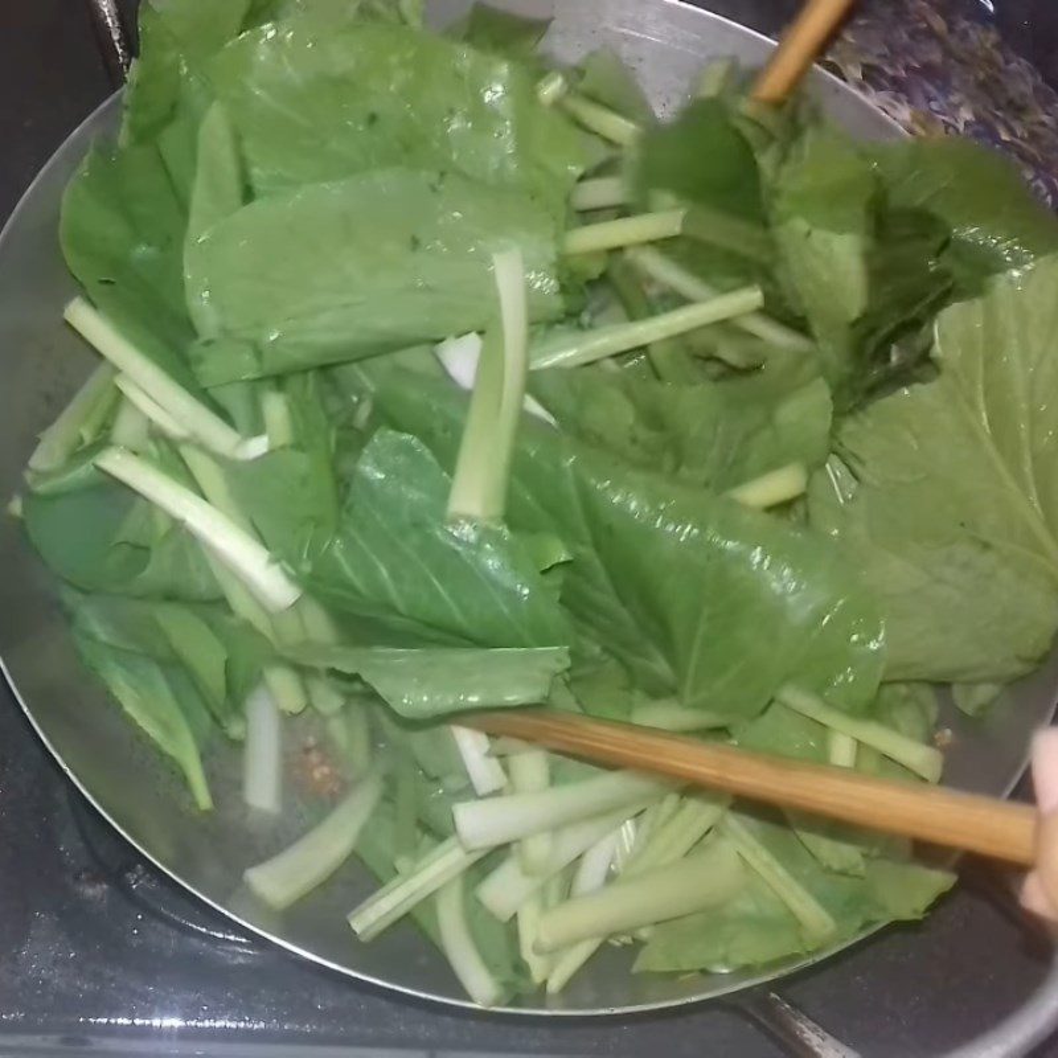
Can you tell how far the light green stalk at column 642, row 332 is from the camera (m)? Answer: Estimated at 0.557 m.
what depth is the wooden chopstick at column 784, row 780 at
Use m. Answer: It's roughly 0.477 m from the lens.
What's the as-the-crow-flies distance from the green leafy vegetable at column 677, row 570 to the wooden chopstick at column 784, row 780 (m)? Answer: They're about 0.065 m apart.
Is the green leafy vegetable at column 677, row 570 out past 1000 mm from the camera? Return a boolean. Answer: False
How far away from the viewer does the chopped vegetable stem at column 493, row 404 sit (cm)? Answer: The depth is 52.4 cm.
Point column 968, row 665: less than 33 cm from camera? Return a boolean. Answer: False
